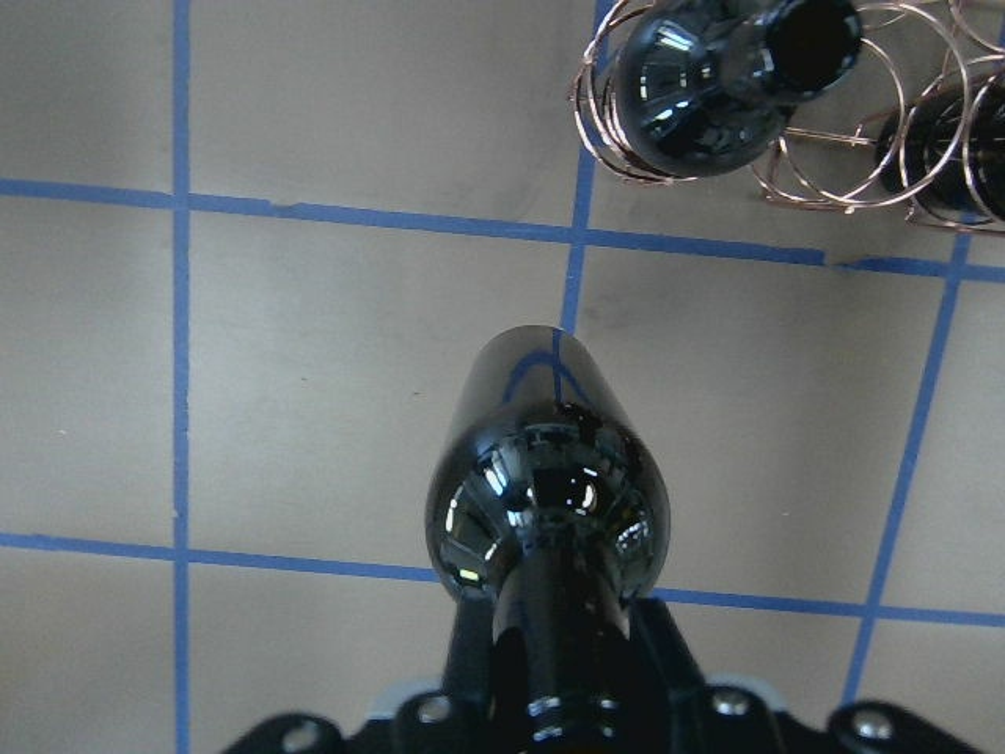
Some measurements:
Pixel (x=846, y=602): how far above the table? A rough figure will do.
roughly 0 cm

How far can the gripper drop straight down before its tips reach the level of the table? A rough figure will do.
roughly 32 cm

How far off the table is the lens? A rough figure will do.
roughly 46 cm

